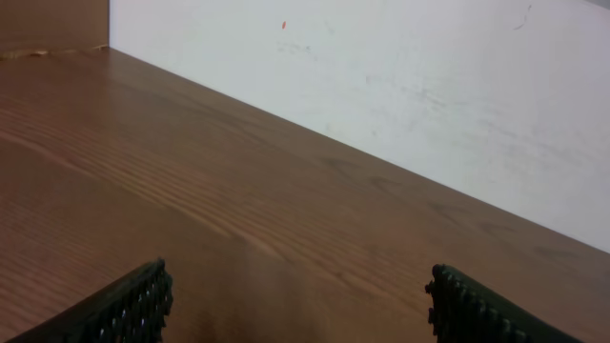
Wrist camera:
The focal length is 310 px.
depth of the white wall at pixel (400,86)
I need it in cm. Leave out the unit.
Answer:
57.7
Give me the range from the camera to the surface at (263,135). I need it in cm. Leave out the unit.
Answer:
54.7
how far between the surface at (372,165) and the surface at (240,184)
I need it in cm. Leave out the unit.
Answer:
27.8
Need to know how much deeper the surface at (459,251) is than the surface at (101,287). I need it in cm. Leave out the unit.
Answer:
20.3
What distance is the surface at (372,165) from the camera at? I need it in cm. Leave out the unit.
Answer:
58.7
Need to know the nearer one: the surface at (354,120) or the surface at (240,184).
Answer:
surface at (240,184)
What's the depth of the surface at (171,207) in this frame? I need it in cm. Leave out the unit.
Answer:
33.5
